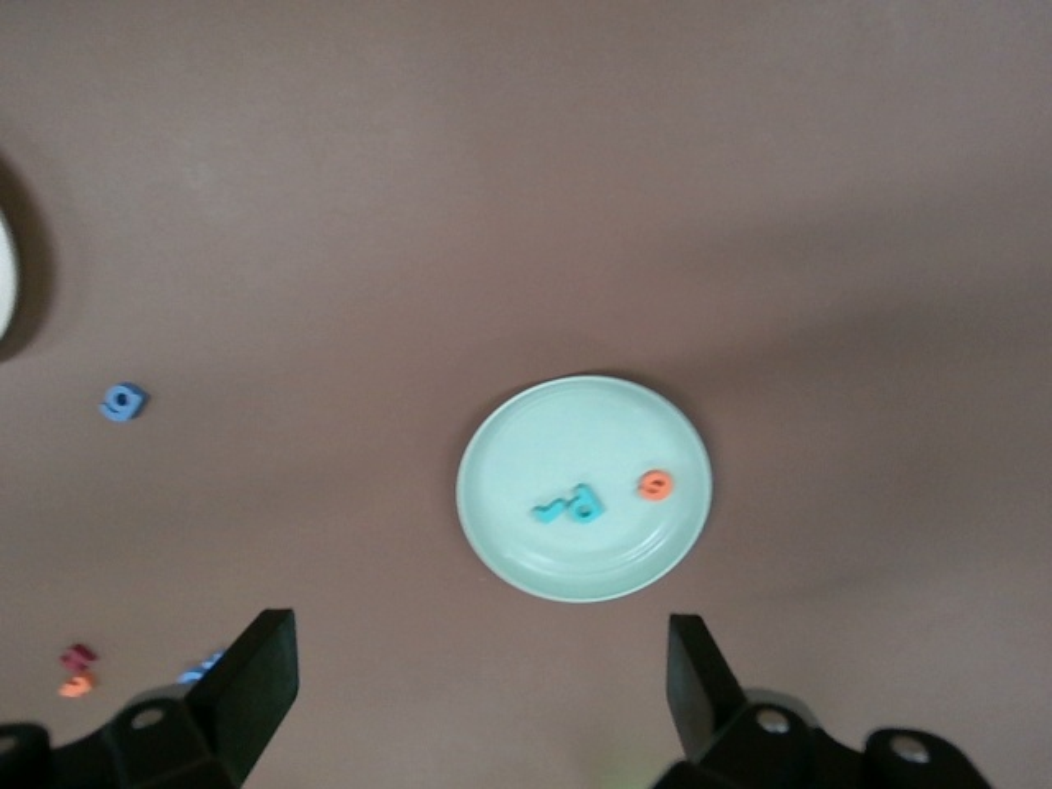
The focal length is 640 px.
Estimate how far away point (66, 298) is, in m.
0.48
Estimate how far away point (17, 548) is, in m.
0.56
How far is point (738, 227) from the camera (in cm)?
45.5
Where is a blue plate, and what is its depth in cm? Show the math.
Pixel: (556, 516)
Edge pixels: (457, 489), (710, 489)
Apparent size = 710 - 457 = 253 px
Actual size ≈ 19.9 cm
Distance = focal length · actual size / apparent size = 640 · 19.9 / 253 = 50.3 cm
